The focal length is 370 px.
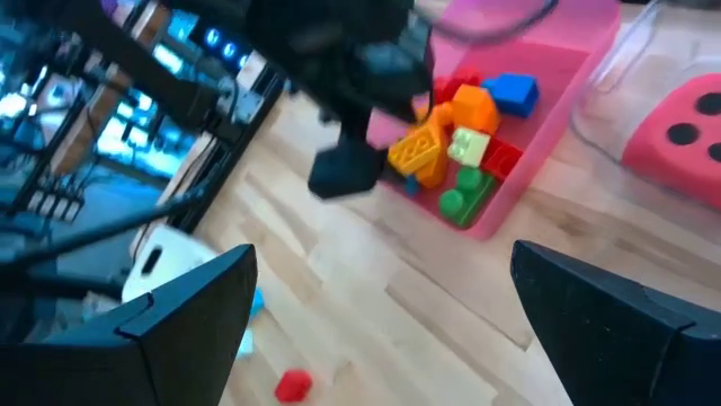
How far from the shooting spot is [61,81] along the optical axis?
1.362m

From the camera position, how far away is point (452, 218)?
0.384 m

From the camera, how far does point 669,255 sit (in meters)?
0.297

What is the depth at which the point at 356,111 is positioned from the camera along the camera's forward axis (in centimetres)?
30.7

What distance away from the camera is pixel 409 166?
16.07 inches

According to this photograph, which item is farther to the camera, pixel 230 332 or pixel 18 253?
pixel 18 253

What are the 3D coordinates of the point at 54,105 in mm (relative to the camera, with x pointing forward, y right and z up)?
(1457, -1223, 390)

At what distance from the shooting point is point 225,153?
69.6cm

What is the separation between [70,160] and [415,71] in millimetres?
1610

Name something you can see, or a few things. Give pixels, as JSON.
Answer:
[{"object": "clear container", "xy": [631, 68]}]

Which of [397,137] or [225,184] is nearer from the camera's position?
[397,137]

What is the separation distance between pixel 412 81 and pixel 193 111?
42.4 centimetres

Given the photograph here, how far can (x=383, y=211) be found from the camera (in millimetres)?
472

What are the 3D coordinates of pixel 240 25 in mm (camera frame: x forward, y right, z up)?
(227, -74, 110)

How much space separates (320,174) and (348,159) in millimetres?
28

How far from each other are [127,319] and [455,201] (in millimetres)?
344

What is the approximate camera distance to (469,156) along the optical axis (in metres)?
0.369

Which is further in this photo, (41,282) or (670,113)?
(41,282)
